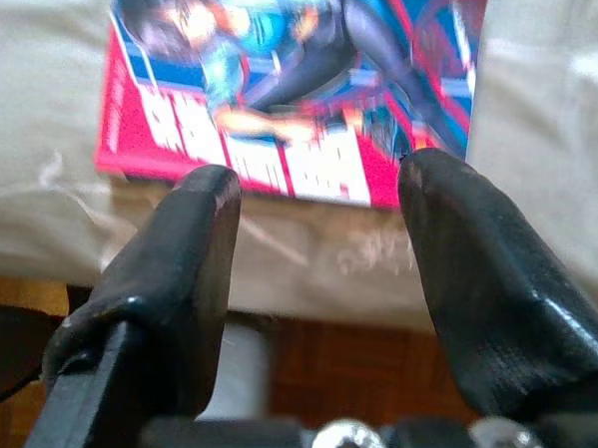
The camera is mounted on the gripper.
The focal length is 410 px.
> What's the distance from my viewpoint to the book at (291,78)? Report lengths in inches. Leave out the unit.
9.1
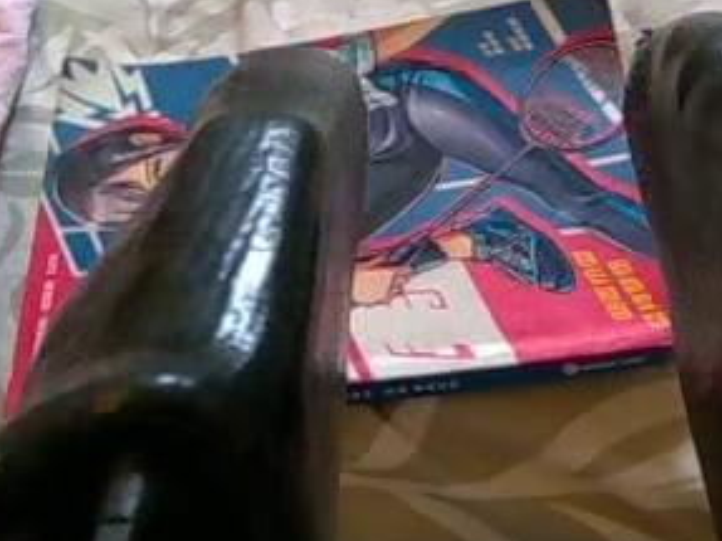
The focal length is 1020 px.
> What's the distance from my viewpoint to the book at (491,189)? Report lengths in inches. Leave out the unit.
13.3
